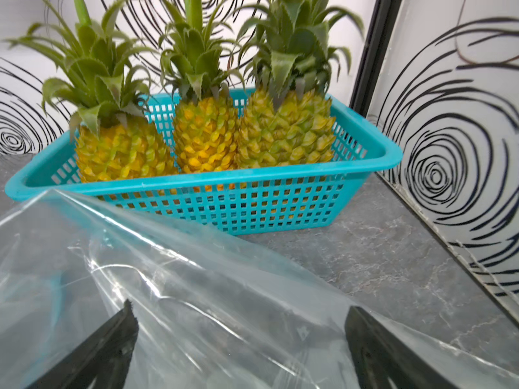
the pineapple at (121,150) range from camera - 7.9 inches
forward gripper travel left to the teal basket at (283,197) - 5.1 inches
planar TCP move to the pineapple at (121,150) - Left: 4.4 inches, then up: 1.2 inches
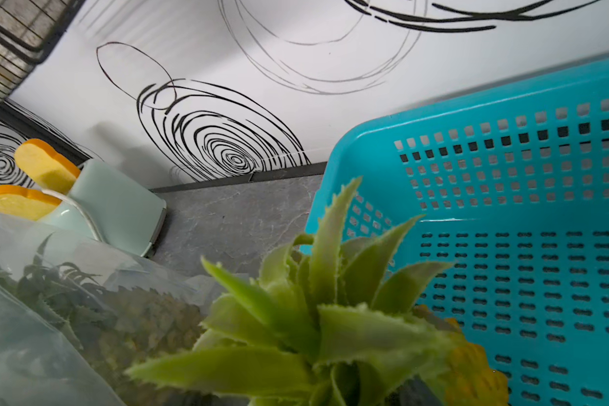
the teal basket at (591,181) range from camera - 9.0 inches
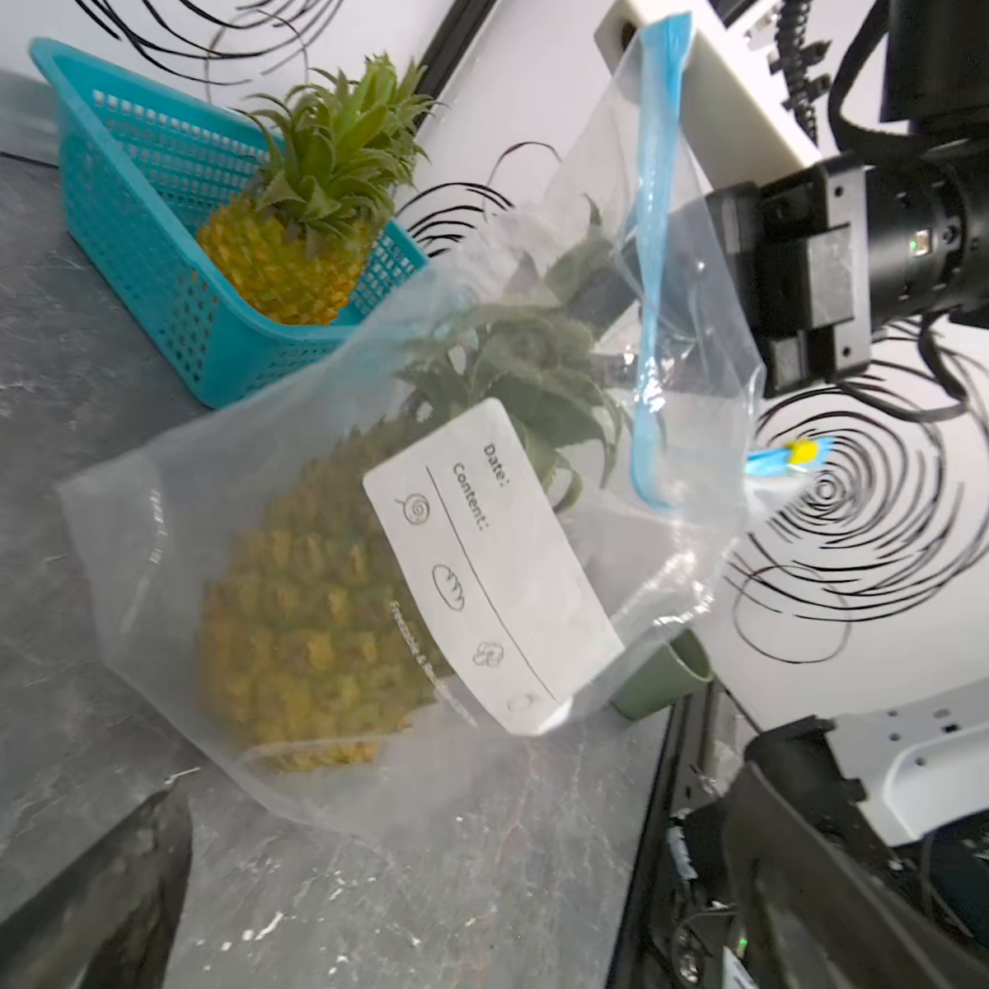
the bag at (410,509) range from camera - 7.1 inches
